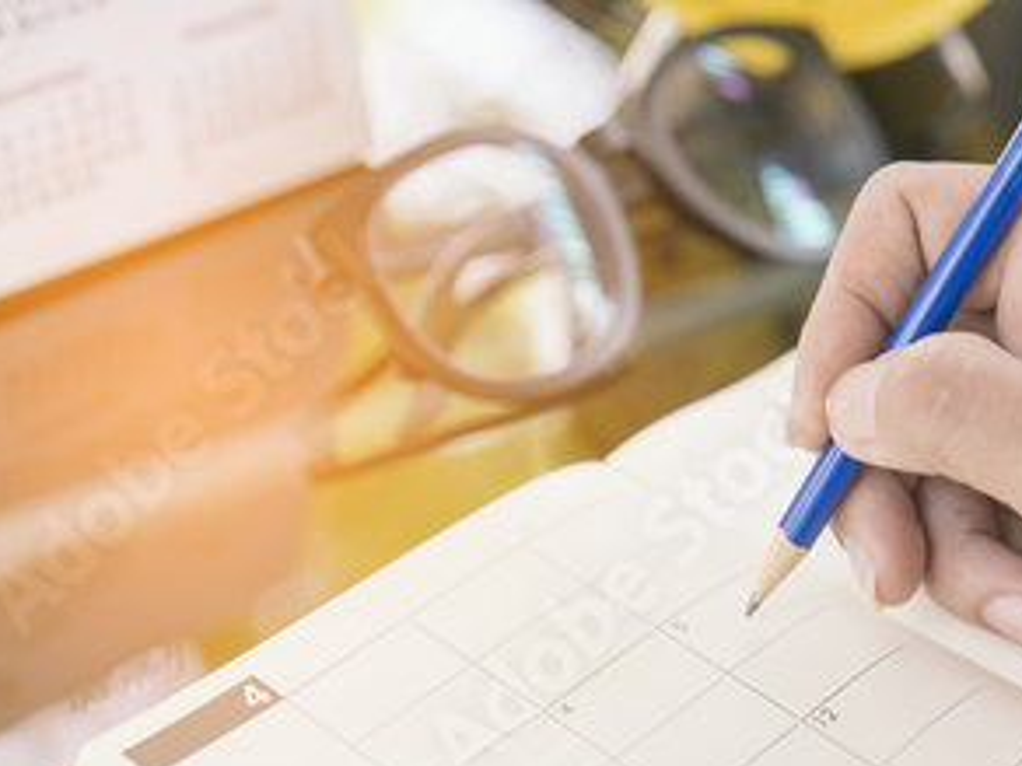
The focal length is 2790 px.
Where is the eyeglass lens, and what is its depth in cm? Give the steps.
Location: (491, 264)
Edge pixels: (407, 173), (579, 351)
Apparent size = sqrt((579 - 407)**2 + (351 - 173)**2) = 248 px
True size ~ 5.2 cm
Depth = focal length * true size / apparent size = 2790 * 5.2 / 248 = 58.5 cm
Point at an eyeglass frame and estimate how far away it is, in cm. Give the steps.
Location: (593, 215)
Edge pixels: (313, 285), (859, 103)
Apparent size = sqrt((859 - 313)**2 + (285 - 103)**2) = 576 px
True size ~ 12.0 cm
Depth = focal length * true size / apparent size = 2790 * 12.0 / 576 = 58.1 cm
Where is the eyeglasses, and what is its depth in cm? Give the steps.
Location: (561, 232)
Edge pixels: (365, 302), (862, 106)
Apparent size = sqrt((862 - 365)**2 + (302 - 106)**2) = 534 px
True size ~ 11.2 cm
Depth = focal length * true size / apparent size = 2790 * 11.2 / 534 = 58.5 cm
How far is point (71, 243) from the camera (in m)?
0.574
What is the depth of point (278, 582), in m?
0.521
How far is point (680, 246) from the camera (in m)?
0.604
